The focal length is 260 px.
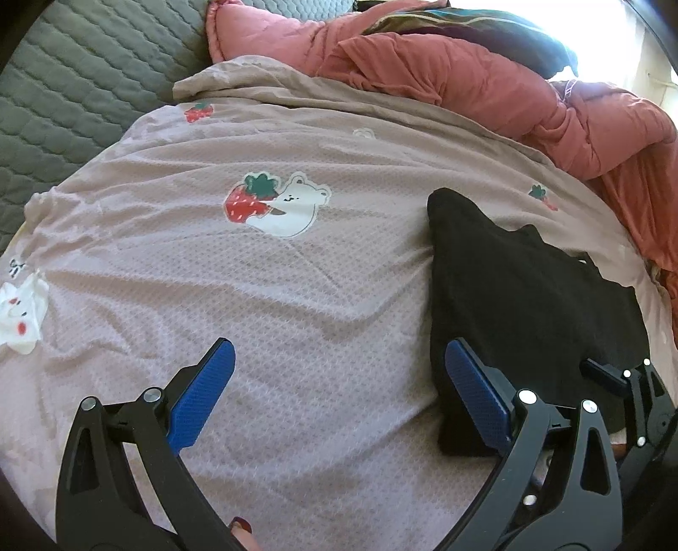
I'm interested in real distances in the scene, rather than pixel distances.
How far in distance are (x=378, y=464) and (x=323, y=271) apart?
13.0cm

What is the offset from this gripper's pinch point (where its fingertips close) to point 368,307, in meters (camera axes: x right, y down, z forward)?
(0.021, -0.010, 0.043)

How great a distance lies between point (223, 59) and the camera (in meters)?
0.366

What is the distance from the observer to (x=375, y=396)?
0.445 ft

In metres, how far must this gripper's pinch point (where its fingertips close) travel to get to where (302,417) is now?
0.047

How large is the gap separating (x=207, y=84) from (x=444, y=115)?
1.367 ft

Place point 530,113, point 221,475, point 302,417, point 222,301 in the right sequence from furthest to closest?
point 530,113 → point 222,301 → point 302,417 → point 221,475

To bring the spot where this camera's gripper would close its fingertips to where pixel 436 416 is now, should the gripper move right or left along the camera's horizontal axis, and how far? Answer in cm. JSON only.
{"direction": "right", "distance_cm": 5.8}

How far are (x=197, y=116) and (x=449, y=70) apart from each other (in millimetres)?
423

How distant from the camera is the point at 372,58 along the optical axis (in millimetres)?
331

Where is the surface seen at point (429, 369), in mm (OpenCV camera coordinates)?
(58, 63, 152)

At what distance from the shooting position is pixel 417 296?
18.6cm

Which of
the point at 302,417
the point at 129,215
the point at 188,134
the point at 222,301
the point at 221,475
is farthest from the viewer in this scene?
the point at 188,134

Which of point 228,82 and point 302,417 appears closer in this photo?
point 302,417

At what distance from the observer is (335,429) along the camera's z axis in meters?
0.119

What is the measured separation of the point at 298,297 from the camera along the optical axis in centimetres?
16.9

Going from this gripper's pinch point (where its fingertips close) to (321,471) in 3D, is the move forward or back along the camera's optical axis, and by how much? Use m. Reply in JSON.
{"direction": "back", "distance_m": 0.037}

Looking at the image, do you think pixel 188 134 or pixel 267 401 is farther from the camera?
pixel 188 134

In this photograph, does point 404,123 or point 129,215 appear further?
point 404,123

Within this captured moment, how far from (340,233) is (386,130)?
0.234m

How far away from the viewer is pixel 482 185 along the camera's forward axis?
28.8 cm

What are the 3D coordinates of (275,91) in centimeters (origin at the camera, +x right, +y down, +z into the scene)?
(-10.6, -30.2, 35.7)

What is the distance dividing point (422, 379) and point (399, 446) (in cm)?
4.7

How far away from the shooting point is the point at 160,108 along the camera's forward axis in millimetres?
282

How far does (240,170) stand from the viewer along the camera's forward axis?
0.236 m

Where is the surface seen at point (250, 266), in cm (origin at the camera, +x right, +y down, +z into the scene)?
(-6.2, -0.3, 17.9)

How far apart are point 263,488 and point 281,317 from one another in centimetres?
10.2
